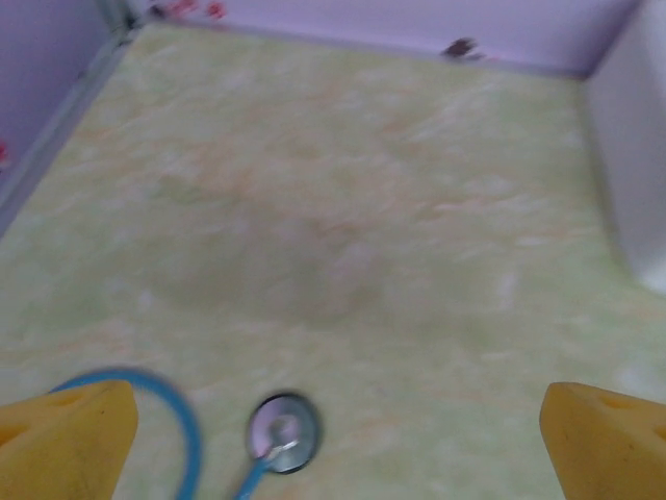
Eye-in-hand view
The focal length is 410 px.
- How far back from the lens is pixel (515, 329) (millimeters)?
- Maybe 291 millimeters.
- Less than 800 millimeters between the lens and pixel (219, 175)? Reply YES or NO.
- YES
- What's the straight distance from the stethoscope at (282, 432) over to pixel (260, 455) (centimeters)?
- It's about 1.8 centimeters.
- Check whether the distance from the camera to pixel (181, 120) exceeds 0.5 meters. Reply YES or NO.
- NO
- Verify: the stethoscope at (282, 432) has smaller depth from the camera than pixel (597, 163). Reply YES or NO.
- YES
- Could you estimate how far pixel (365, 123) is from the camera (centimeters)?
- Its depth is about 38.5 centimeters.
